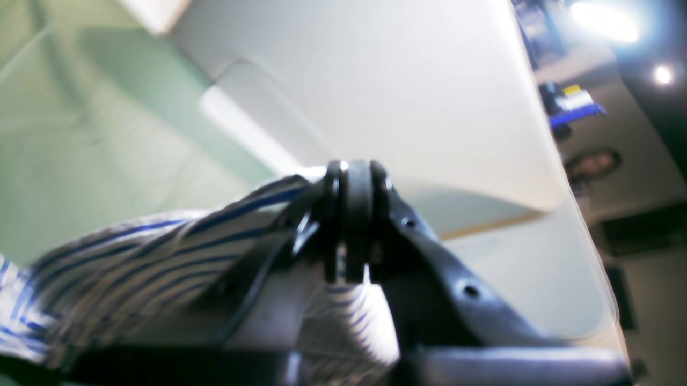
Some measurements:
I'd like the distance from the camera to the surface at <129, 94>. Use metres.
Around 0.438m

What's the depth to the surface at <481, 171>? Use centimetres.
Around 61.1cm

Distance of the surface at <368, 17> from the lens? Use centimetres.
Around 41.5cm

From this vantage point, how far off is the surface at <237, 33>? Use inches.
Around 17.8in

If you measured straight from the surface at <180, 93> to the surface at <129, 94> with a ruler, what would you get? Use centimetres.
Around 8.1cm

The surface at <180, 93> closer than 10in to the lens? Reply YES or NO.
NO

